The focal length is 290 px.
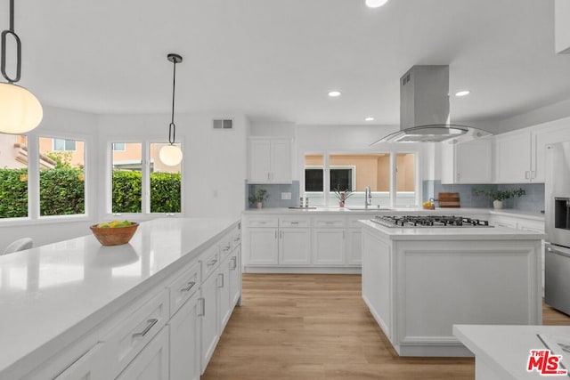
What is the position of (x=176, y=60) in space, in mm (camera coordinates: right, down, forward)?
(-983, -1182, 2656)

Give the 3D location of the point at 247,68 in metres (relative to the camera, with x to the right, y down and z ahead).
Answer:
(-0.37, -1.19, 2.85)

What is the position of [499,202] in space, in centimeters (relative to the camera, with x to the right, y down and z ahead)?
(342, 20, 467)

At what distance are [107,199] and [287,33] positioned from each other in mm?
3979

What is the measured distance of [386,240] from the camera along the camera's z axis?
91.9 inches

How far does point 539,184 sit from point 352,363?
13.7 ft

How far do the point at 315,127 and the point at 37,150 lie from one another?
424 cm

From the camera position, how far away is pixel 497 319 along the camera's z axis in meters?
2.16

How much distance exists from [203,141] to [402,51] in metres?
3.11

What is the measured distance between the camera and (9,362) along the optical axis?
57cm

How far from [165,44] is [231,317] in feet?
8.32

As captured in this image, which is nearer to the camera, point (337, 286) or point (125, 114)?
point (337, 286)

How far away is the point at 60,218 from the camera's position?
4.29 m

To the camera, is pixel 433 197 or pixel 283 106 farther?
pixel 433 197

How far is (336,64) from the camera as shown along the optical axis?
2754mm

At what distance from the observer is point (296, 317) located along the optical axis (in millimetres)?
2885

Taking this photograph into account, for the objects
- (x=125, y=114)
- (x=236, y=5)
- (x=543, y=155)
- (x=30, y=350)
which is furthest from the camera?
(x=125, y=114)

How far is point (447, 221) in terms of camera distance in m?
2.71

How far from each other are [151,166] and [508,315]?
15.6 ft

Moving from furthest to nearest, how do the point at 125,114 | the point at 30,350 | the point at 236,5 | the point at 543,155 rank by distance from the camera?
the point at 125,114 > the point at 543,155 > the point at 236,5 > the point at 30,350

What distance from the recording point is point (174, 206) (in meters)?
4.71

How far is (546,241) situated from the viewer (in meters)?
3.16

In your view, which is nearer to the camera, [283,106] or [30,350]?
[30,350]
